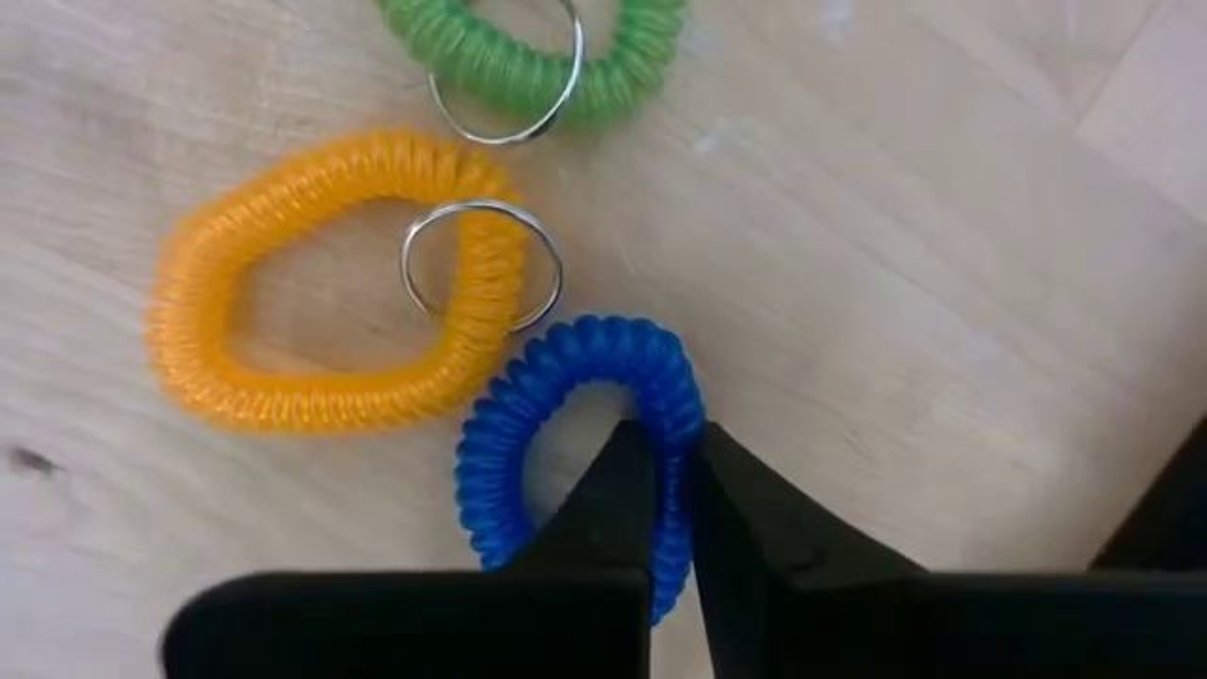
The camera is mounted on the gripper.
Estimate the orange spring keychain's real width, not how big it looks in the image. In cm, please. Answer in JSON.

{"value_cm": 5.3}

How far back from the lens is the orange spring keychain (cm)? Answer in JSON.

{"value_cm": 8.3}

